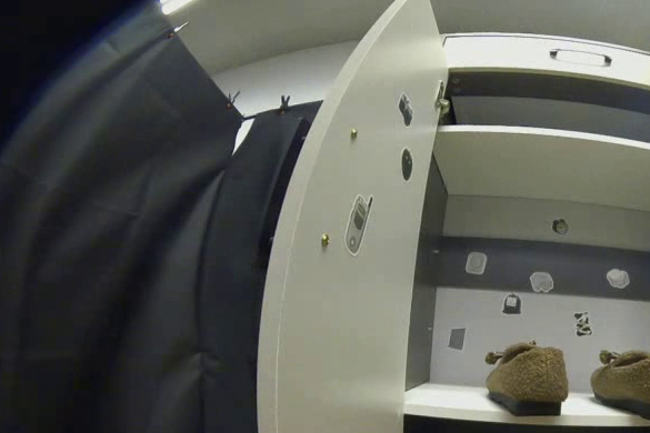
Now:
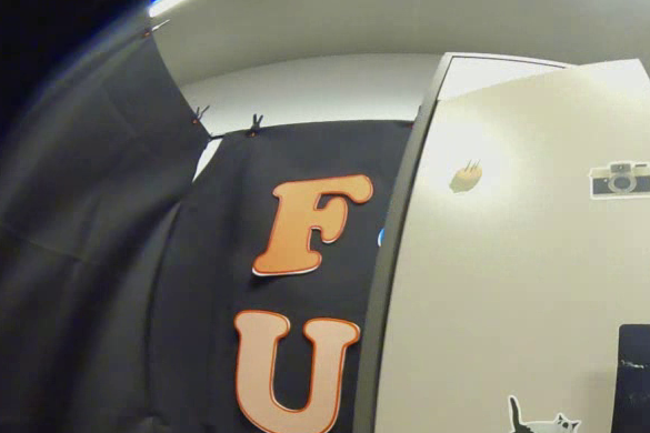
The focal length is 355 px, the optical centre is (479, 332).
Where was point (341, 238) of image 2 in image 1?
hidden
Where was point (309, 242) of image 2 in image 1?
hidden
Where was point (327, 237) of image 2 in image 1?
hidden
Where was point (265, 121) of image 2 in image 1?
[292, 101]
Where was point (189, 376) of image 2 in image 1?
[236, 317]
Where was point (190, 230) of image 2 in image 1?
[234, 195]
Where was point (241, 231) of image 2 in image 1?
[277, 195]
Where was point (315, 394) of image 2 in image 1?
hidden
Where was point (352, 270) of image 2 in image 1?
hidden
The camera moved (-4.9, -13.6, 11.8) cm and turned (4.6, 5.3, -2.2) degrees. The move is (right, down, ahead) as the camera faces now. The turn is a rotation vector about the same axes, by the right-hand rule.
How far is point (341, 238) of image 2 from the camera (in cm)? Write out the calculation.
Match in image 1: hidden, so can't triangulate
Depth by eye ≈ 75.3 cm
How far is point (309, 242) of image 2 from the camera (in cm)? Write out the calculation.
Match in image 1: hidden, so can't triangulate
Depth by eye ≈ 74.6 cm
